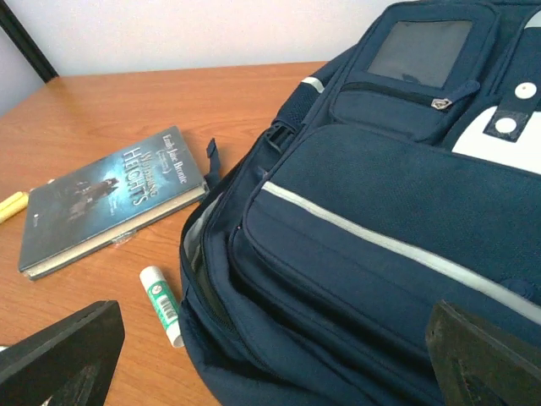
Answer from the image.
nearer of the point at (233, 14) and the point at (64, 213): The point at (64, 213).
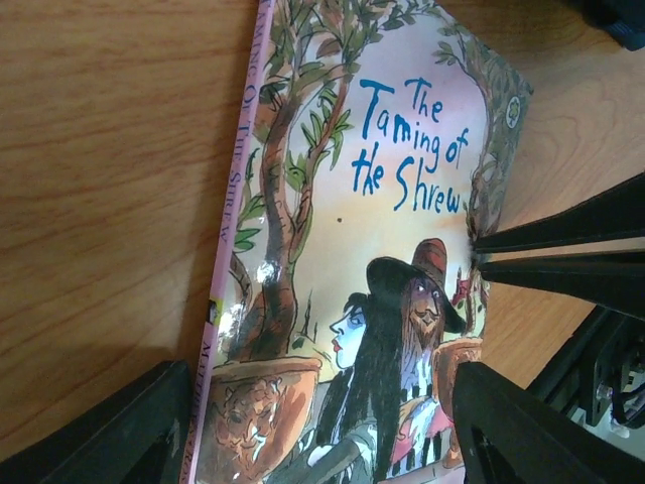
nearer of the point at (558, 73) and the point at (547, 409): The point at (547, 409).
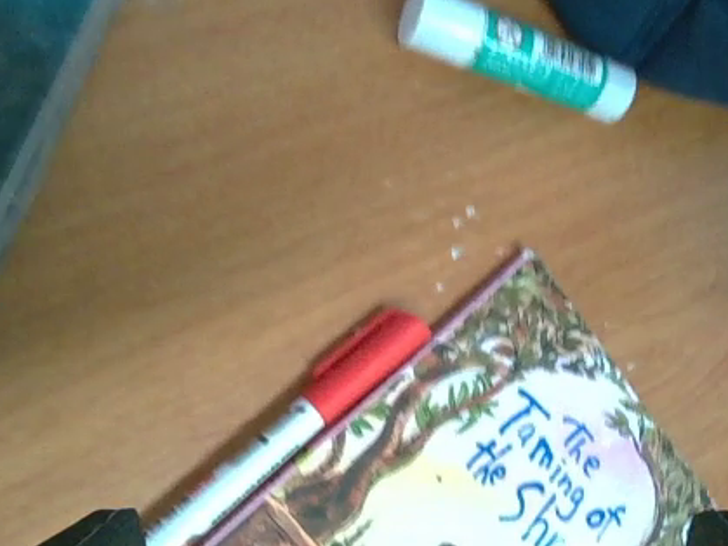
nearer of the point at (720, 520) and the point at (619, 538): The point at (720, 520).
